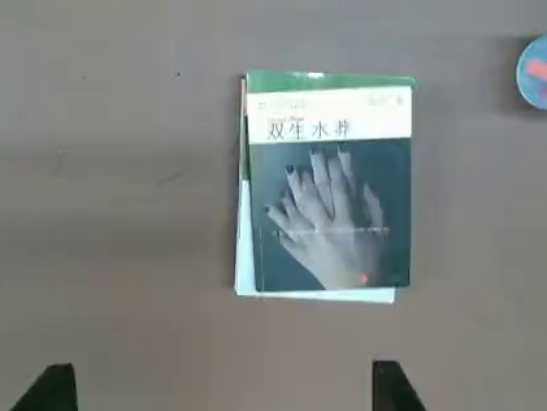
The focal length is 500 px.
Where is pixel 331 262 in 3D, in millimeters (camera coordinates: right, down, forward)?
(61, 60, 538)

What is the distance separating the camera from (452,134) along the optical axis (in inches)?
22.55

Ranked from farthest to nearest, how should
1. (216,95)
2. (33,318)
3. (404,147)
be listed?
1. (33,318)
2. (216,95)
3. (404,147)

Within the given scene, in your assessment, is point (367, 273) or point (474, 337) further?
point (474, 337)

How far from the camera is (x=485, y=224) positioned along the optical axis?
59.4 centimetres

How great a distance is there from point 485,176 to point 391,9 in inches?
8.51

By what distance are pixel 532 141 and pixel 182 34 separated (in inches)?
16.14

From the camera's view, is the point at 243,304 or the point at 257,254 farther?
the point at 243,304

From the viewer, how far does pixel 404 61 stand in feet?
1.82

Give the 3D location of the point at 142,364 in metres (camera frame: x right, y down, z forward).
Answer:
(-0.157, 0.190, 0.602)

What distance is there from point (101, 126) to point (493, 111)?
43.8 cm

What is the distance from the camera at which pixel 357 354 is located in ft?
2.02

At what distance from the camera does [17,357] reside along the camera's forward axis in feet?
1.94

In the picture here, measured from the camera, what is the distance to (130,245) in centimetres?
57.5

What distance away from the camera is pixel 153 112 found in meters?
0.55

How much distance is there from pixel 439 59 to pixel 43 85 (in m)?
0.44

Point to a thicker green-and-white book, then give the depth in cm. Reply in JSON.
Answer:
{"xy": [244, 252], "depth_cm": 54.5}

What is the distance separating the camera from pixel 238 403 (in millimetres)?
619
